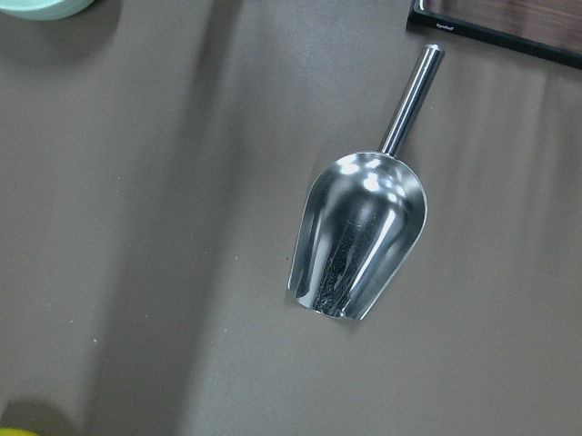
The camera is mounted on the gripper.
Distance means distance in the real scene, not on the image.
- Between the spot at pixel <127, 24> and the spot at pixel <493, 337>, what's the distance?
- 17 inches
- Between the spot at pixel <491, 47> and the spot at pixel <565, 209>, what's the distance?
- 6 inches
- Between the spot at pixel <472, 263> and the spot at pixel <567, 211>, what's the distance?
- 4 inches
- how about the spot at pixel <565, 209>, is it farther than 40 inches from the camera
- no
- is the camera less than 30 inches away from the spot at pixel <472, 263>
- yes
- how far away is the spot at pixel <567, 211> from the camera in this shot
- 15 inches
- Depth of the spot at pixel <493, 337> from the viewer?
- 15 inches
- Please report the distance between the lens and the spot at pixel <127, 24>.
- 15 inches
